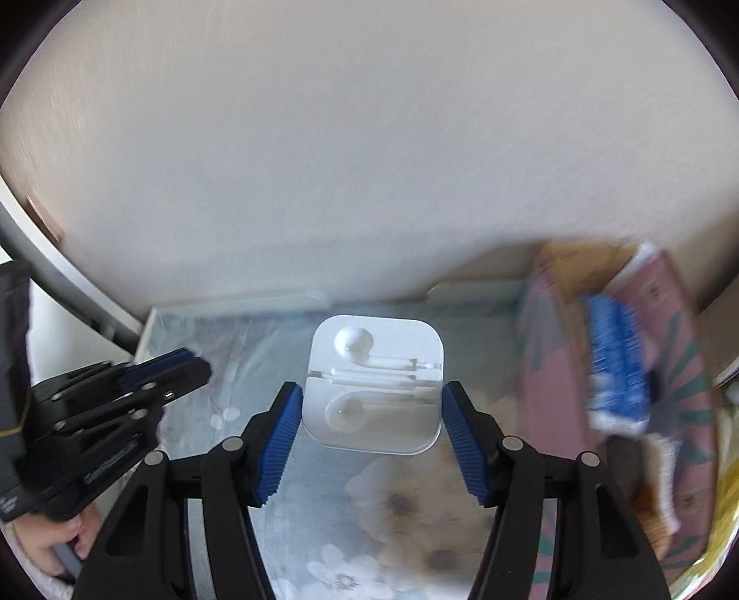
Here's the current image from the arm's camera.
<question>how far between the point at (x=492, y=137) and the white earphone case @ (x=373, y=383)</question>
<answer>148 millimeters.</answer>
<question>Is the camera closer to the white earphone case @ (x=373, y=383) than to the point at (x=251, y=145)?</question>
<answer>Yes.</answer>
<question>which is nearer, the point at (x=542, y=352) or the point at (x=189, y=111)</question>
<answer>The point at (x=189, y=111).</answer>
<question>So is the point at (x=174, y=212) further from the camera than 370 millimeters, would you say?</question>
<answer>No.</answer>
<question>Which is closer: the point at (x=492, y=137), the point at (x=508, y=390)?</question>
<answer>The point at (x=492, y=137).</answer>
